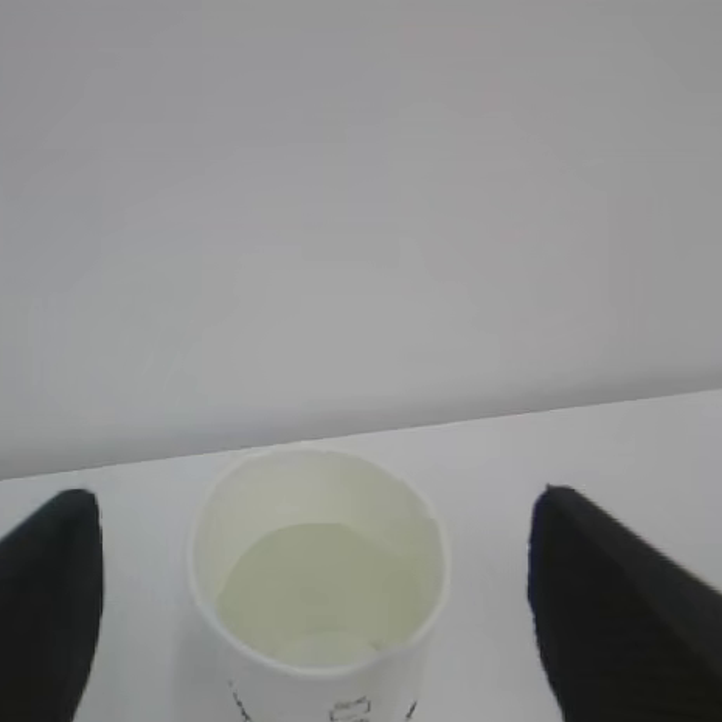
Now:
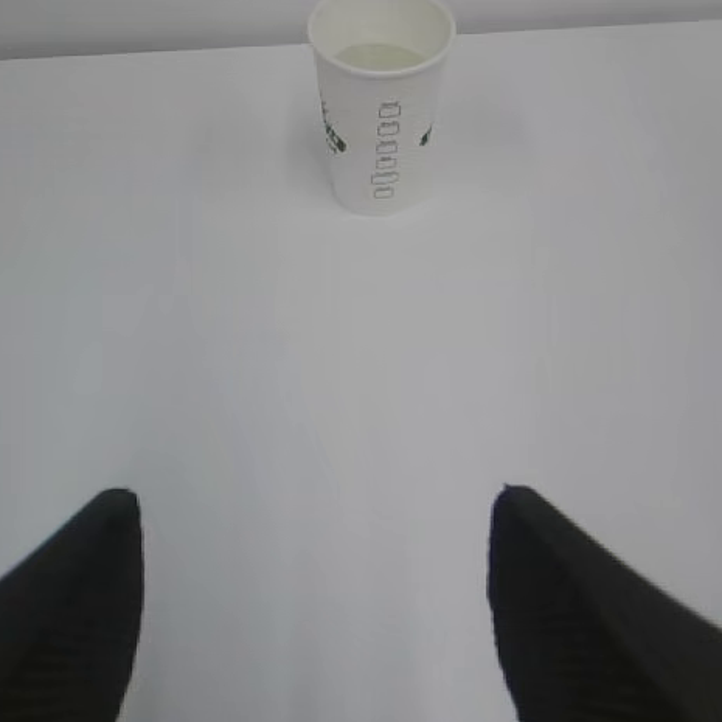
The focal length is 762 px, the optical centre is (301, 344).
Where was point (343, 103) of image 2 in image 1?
[260, 696]
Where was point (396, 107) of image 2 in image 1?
[362, 704]
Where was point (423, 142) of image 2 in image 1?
[407, 718]
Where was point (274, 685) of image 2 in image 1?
out of view
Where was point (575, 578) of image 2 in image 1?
on the gripper
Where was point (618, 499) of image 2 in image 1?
out of view
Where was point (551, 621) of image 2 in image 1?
on the gripper
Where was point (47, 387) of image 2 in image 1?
out of view
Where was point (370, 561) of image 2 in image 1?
out of view
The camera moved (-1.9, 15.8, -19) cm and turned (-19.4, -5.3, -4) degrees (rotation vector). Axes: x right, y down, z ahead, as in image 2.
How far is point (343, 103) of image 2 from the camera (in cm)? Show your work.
In image 1: (260, 696)
Lens distortion: small
With the camera's turn undone = (260, 696) rotated by (19.4, 5.3, 4) degrees = (318, 415)
Parallax in y = 415 - 103 = 312 px
Pixels from centre = 415 - 344 = 71 px
Depth = (focal length * move down - pixels from centre * move ahead) / parallax = (762 * 15.8 - 71 * (-19)) / 312 = (12039.6 - (-1349)) / 312 = 13388.6 / 312 = 42.9 cm
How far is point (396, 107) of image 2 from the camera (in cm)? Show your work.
In image 1: (362, 704)
Lens distortion: small
With the camera's turn undone = (362, 704) rotated by (19.4, 5.3, 4) degrees = (411, 430)
Parallax in y = 430 - 107 = 323 px
Pixels from centre = 430 - 344 = 86 px
Depth = (focal length * move down - pixels from centre * move ahead) / parallax = (762 * 15.8 - 86 * (-19)) / 323 = (12039.6 - (-1634)) / 323 = 13673.6 / 323 = 42.3 cm
